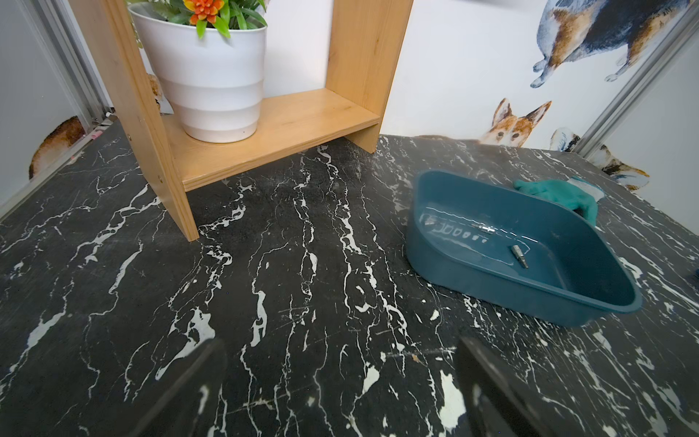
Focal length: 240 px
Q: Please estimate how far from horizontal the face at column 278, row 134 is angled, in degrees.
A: about 2°
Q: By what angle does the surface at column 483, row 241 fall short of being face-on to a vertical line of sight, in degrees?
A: about 3°
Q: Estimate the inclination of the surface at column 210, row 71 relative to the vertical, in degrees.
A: about 10°
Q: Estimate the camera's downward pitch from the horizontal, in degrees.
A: about 43°
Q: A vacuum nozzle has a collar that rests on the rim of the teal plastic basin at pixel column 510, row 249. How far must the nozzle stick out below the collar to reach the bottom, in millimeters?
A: about 61 mm
